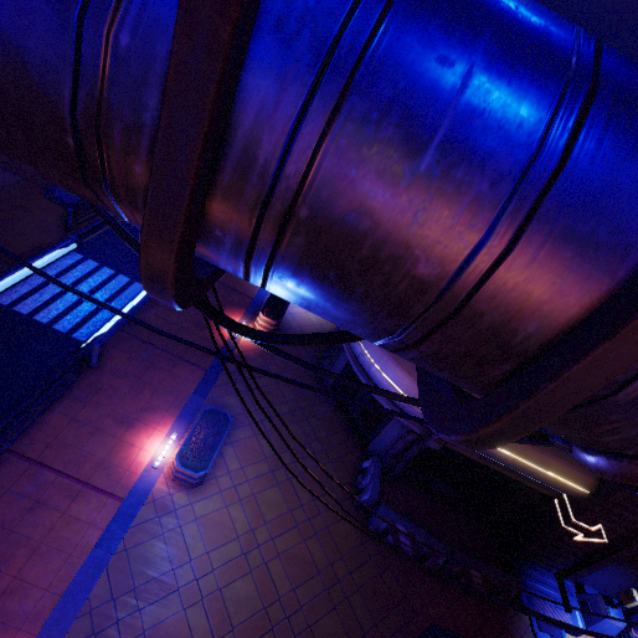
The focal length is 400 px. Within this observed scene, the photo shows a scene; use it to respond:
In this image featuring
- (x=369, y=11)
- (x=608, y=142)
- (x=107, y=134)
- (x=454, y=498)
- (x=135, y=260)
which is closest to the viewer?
(x=369, y=11)

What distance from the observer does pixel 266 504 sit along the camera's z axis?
1245cm

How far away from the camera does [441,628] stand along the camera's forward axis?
12.0 meters

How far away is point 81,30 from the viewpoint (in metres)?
1.17

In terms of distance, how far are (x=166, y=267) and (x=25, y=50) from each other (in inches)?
31.7

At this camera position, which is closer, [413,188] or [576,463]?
[413,188]

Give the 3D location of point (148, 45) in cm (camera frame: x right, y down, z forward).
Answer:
(-52, -84, 117)

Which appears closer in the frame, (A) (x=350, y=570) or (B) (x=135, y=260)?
(A) (x=350, y=570)

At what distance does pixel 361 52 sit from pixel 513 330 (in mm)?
1088

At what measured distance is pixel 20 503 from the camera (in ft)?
33.0

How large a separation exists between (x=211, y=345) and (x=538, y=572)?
14.4m

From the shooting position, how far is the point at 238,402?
47.8ft

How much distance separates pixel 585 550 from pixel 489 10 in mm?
17352

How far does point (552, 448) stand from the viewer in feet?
40.6

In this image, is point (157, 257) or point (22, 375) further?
point (22, 375)

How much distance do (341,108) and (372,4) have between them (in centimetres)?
33

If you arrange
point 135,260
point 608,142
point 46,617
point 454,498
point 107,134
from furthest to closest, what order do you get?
1. point 135,260
2. point 454,498
3. point 46,617
4. point 107,134
5. point 608,142

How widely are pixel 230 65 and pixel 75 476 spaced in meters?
12.6

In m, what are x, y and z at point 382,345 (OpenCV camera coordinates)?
(0.32, 0.12, 1.97)

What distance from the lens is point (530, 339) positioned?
1.48m

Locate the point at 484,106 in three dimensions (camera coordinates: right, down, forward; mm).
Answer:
(519, -669, 1181)

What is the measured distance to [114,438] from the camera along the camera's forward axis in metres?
12.0

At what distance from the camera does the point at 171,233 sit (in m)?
1.36
